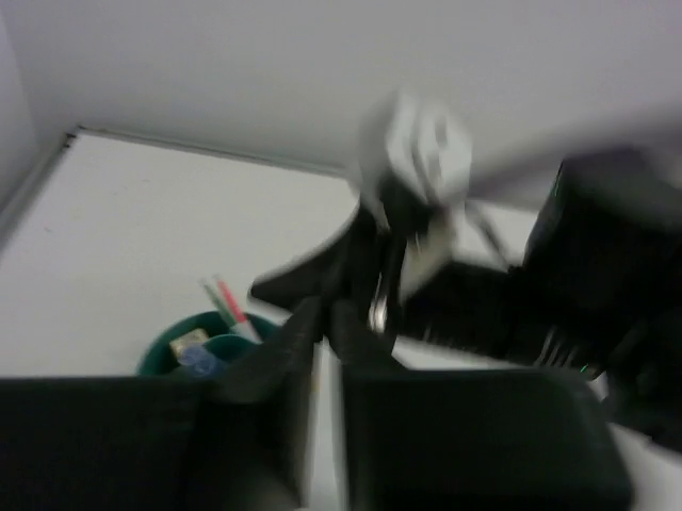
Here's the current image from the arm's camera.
A string stretched from point (322,374) to point (109,364) would measure 22.9 cm.
Of point (109,364) and point (486,273), the one with the larger depth is point (109,364).
Of point (493,150) and point (86,187), the more distant from the viewpoint is point (493,150).
Point (562,106) lies at a distance from point (86,187) of about 84.2 cm.
Behind point (322,374), at a greater camera distance, sits point (562,106), by 31.4 cm.
